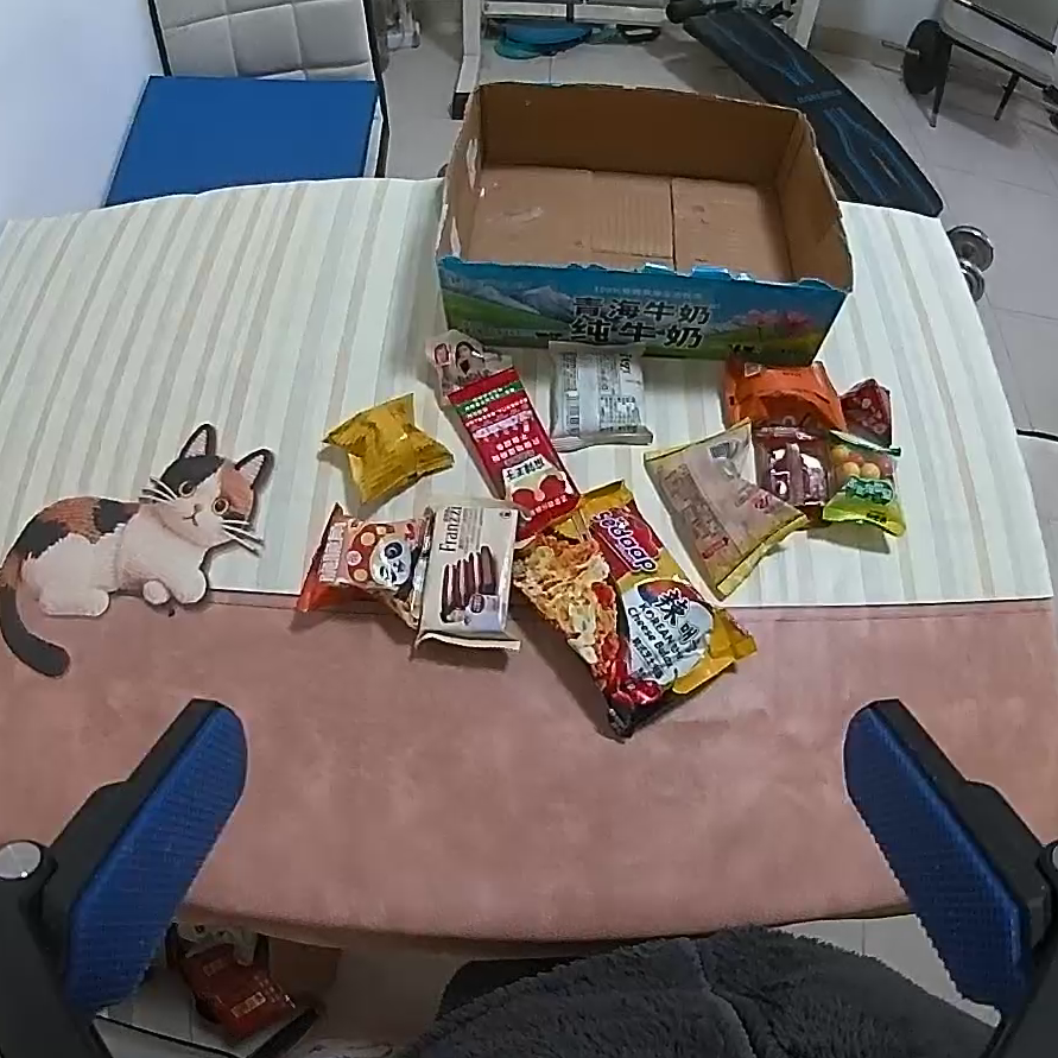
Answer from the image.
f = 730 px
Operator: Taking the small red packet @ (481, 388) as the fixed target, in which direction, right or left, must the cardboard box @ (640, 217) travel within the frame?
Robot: left
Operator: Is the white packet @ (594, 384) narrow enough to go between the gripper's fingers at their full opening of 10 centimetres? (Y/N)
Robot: Y
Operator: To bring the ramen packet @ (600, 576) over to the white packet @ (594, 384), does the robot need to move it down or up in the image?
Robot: up
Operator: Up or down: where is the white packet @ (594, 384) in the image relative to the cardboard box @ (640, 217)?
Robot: down
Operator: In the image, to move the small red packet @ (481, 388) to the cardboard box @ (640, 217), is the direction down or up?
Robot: up
